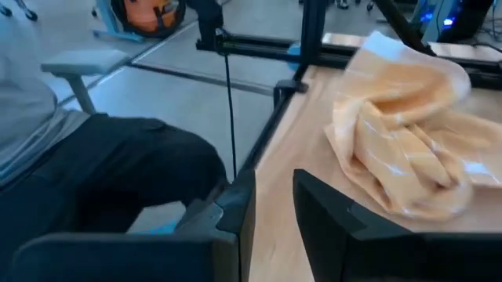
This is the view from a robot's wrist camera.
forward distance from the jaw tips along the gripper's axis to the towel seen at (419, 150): 0.130 m.
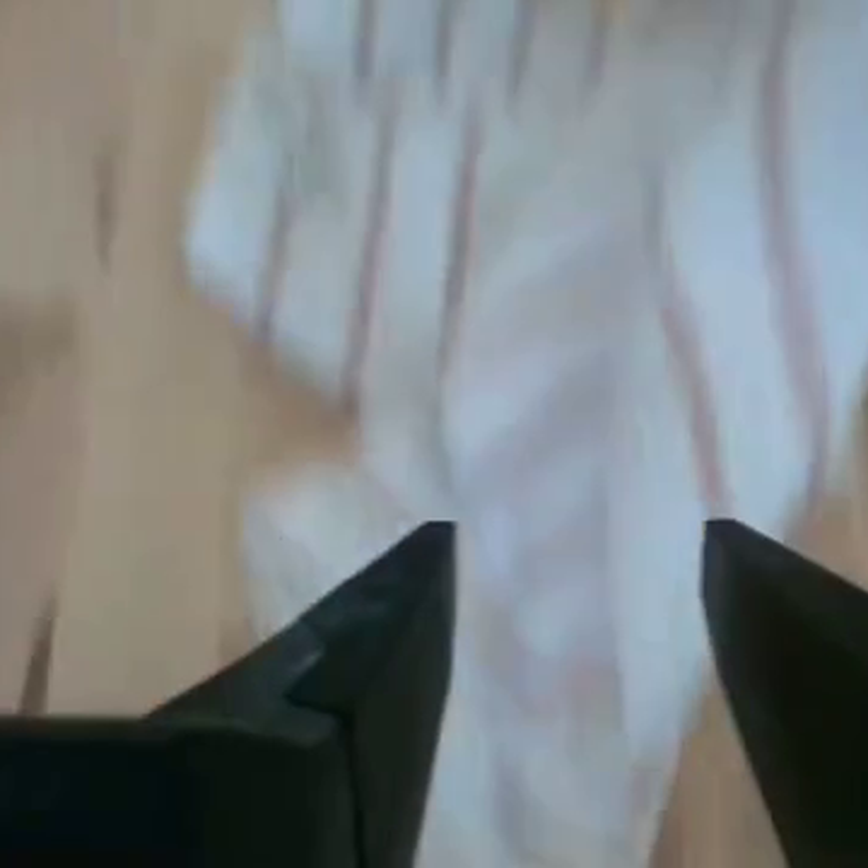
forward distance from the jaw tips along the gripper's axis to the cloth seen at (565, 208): 0.247 m.
